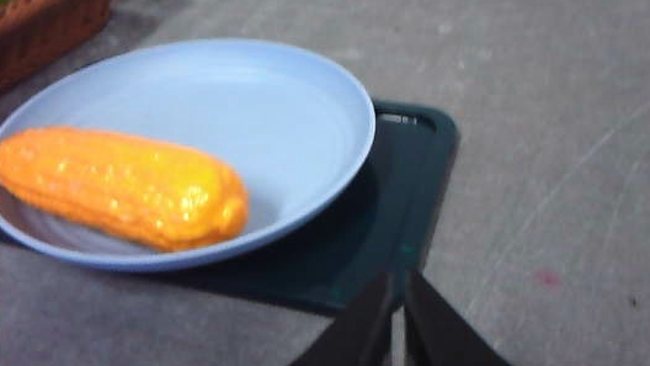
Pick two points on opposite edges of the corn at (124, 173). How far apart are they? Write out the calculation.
True size ≈ 4.4 cm
Opposite edges: (106, 232), (136, 137)
Size in the image = √((136 − 106)² + (232 − 137)²) = 100 px
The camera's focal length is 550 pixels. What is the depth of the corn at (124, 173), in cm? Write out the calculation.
Distance from the camera = focal length × true size / size in the image = 550 × 4.4 / 100 = 24.2 cm
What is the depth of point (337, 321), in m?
0.095
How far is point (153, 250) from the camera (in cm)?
25.2
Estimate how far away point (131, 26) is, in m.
0.466
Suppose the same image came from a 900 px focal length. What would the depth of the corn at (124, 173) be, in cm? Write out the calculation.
Distance from the camera = focal length × true size / size in the image = 900 × 4.4 / 100 = 39.6 cm
